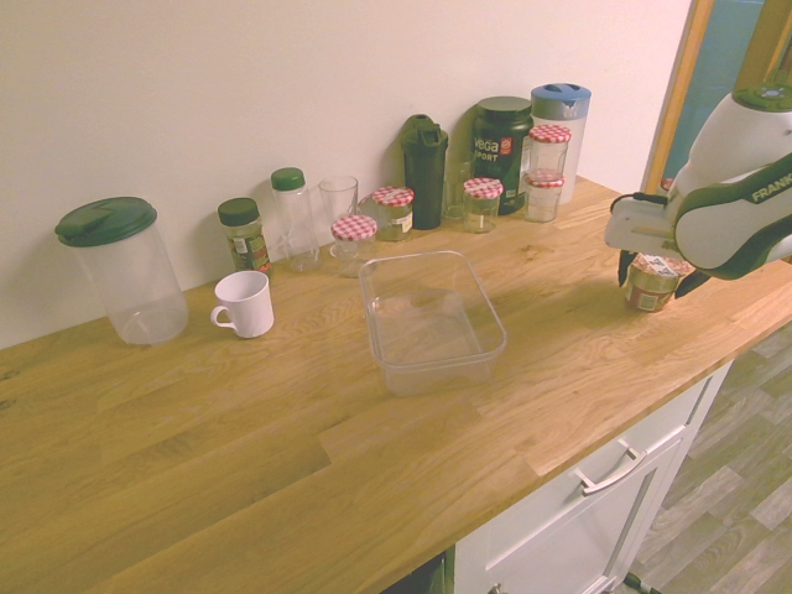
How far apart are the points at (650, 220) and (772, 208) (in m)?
0.23
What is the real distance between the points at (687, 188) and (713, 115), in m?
0.09
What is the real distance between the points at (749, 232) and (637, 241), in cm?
24.3
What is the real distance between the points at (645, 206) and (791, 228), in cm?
24.5
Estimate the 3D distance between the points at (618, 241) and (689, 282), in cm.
13.4
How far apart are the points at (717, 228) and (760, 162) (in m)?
0.12
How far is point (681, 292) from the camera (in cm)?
75.6
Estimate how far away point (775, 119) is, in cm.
48.5
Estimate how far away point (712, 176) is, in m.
0.55
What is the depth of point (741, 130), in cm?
50.6
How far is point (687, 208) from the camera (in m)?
0.50
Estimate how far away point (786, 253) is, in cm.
47.7
